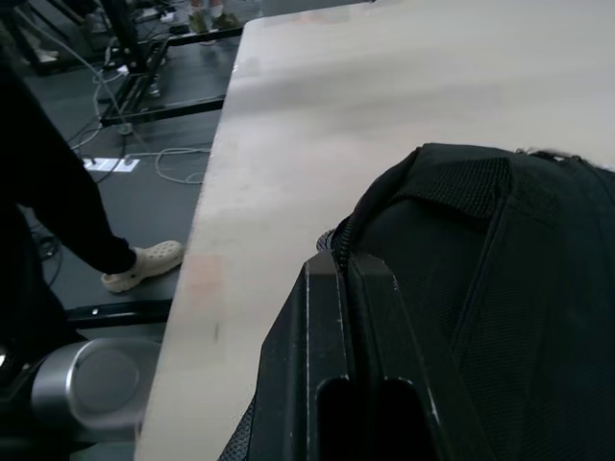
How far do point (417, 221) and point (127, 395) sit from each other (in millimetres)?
351

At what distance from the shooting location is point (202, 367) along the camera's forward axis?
0.185 meters

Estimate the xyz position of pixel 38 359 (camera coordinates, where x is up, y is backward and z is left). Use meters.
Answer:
(-0.132, -0.371, 0.267)

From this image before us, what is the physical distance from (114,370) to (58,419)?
0.057 metres

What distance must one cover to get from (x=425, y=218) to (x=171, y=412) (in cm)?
14.3

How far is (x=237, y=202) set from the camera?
0.875ft

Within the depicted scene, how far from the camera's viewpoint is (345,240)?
96mm

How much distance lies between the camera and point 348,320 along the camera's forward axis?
2.65 inches

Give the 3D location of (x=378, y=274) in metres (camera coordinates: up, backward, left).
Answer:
(-0.009, -0.077, -0.015)

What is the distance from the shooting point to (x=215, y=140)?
0.334 metres

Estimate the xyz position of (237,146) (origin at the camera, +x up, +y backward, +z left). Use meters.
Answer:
(0.068, -0.316, 0.058)

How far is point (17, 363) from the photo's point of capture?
1.200 ft

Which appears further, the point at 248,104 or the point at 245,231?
the point at 248,104

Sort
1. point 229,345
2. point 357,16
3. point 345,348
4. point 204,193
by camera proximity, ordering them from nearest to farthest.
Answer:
point 345,348, point 229,345, point 204,193, point 357,16

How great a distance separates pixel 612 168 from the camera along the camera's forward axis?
0.220 metres

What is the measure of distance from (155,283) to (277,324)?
126.7 cm

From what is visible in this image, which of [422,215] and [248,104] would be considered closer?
[422,215]

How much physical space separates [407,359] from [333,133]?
27.3 cm

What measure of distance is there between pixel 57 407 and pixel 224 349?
24.8 centimetres

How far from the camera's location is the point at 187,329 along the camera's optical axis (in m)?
0.201

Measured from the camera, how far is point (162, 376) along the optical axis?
7.29 inches

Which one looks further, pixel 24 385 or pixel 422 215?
pixel 24 385

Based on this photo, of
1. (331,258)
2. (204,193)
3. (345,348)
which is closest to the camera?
(345,348)
